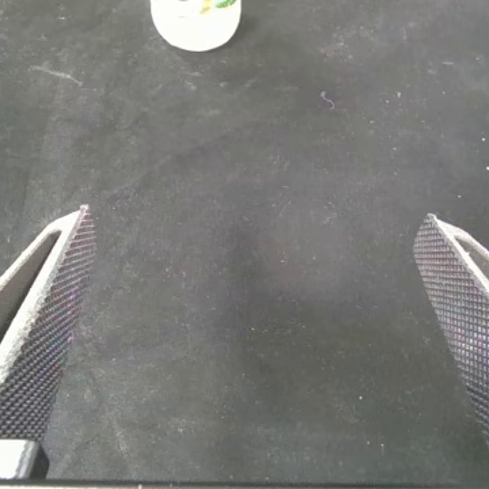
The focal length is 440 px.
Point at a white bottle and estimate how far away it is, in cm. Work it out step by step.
Pixel: (196, 22)
Opposite edges: (155, 25), (238, 25)
Size in pixels = 238 - 155 = 83 px
Real size ≈ 4.7 cm
Distance = focal length · real size / size in pixels = 440 · 4.7 / 83 = 24.9 cm
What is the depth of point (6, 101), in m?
0.239
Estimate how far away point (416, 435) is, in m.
0.178
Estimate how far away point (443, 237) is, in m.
0.118
